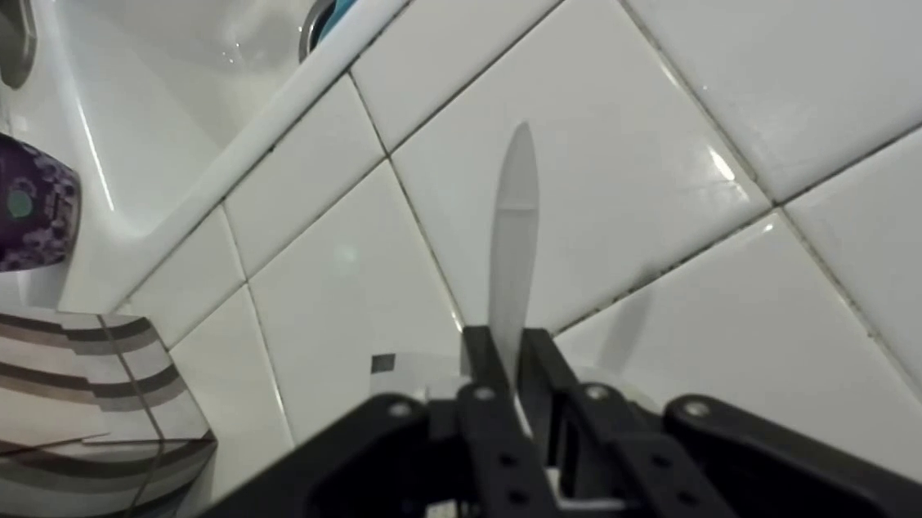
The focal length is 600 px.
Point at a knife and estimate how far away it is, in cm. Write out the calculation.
Position in the image: (516, 237)
Edge pixels: (490, 251), (535, 256)
Apparent size = √((535 - 490)² + (256 - 251)²) = 45 px
True size ≈ 1.3 cm
Depth = focal length · true size / apparent size = 600 · 1.3 / 45 = 17.3 cm
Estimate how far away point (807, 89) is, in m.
0.181
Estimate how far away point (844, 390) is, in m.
0.169
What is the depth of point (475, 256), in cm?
24.7
